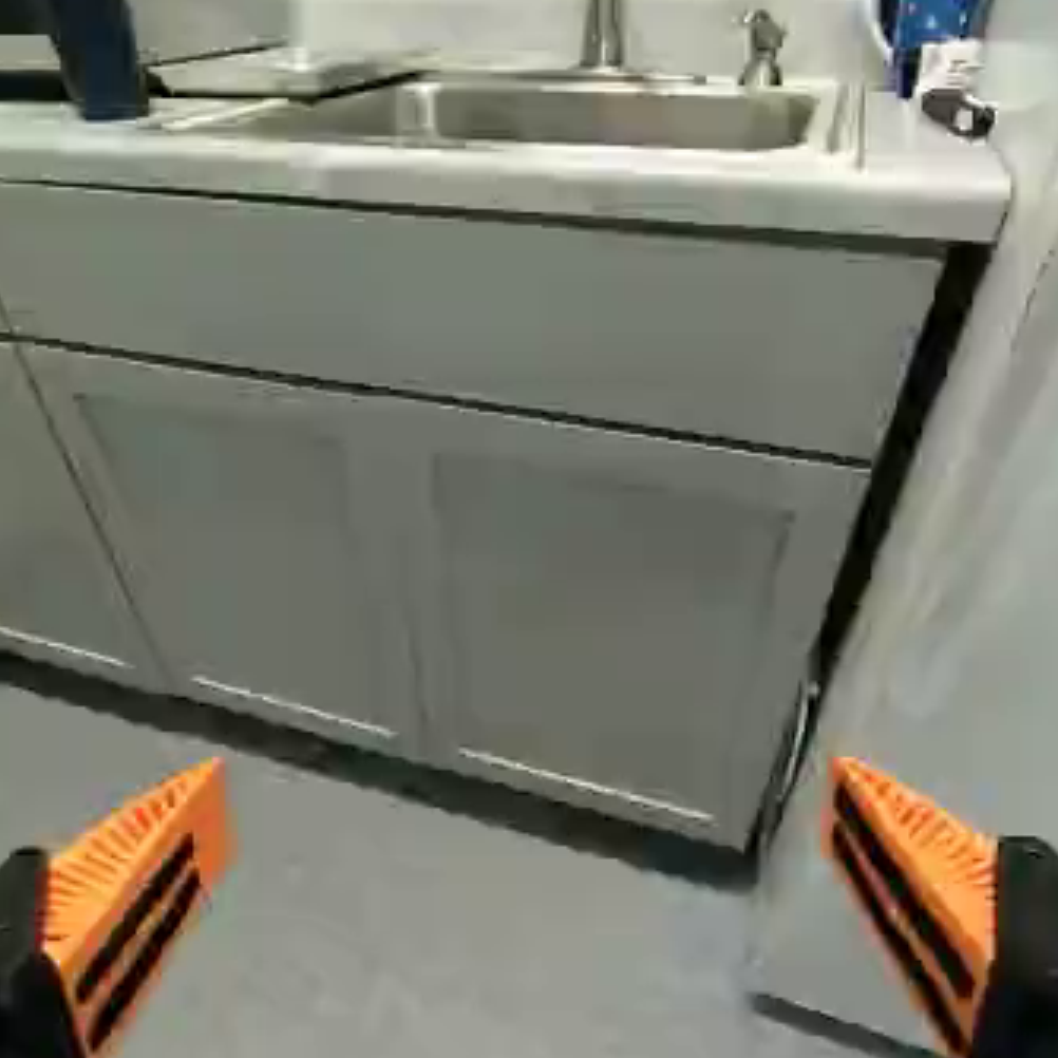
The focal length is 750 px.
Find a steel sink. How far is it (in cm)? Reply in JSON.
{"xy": [571, 118], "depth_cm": 94.2}
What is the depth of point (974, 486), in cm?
47.3
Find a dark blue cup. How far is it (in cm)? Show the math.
Position in the image: (93, 17)
Endpoints: (45, 19), (125, 0)
Apparent span = sqrt((125 - 45)^2 + (19 - 0)^2) = 82 px
Actual span ≈ 7.5 cm
Distance = focal length * actual span / apparent span = 750 * 7.5 / 82 = 68.6 cm
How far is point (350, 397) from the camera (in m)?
0.750
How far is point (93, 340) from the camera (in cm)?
80.5
